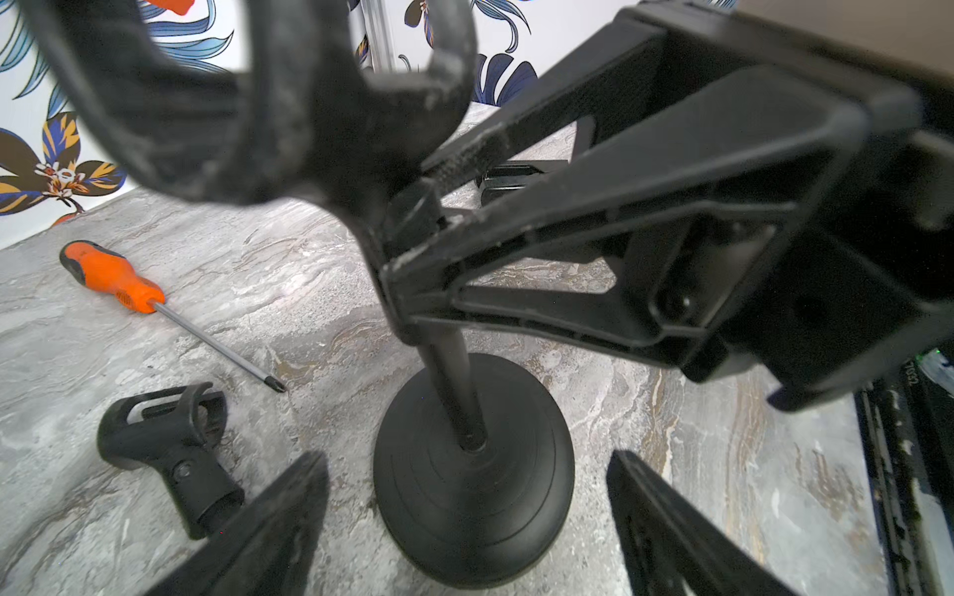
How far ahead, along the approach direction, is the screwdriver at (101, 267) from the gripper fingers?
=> 7.2 in
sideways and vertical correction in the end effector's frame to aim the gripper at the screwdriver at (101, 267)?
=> 11.7 in to the left, then 1.0 in down
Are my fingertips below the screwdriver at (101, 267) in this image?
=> yes
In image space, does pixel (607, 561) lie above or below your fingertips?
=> below
